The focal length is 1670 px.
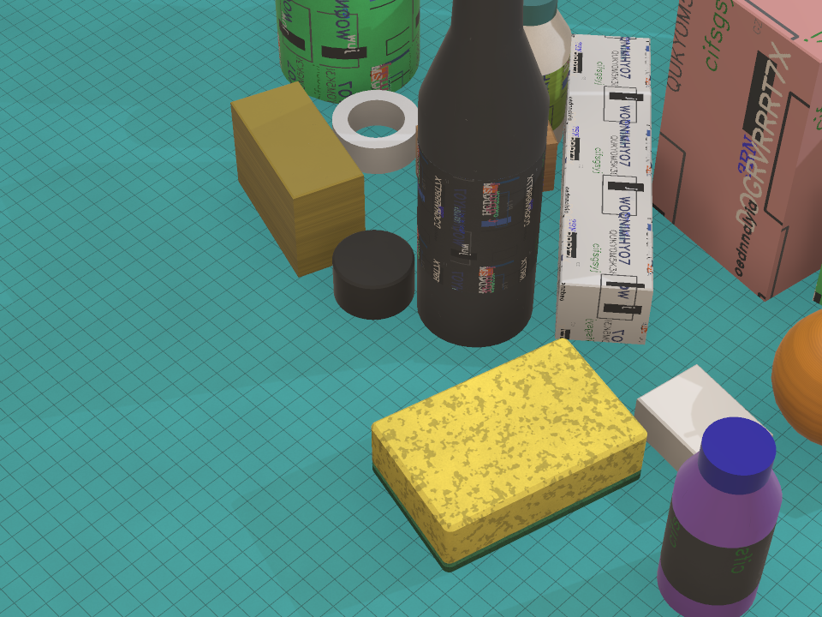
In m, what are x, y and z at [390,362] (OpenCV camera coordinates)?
(-0.010, 0.027, 0.836)

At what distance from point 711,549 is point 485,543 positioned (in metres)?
0.11

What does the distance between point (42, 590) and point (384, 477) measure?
6.40 inches

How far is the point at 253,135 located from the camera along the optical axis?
2.837 feet

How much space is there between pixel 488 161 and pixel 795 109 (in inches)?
5.84

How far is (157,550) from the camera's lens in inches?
29.93

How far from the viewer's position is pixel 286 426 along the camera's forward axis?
0.81 metres

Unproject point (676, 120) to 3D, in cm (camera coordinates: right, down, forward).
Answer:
(13.6, -9.6, 85.8)

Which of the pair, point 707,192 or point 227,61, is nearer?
point 707,192

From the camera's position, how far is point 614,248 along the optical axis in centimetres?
83.3

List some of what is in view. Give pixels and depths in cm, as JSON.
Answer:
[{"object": "sponge", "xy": [506, 452], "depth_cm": 75.5}]

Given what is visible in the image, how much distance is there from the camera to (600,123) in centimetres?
89.7

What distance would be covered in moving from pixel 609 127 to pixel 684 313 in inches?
4.37

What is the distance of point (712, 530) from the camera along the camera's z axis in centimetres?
68.5

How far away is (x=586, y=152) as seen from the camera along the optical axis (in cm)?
88.1

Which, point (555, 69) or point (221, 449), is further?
point (555, 69)

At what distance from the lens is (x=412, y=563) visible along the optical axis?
756 mm
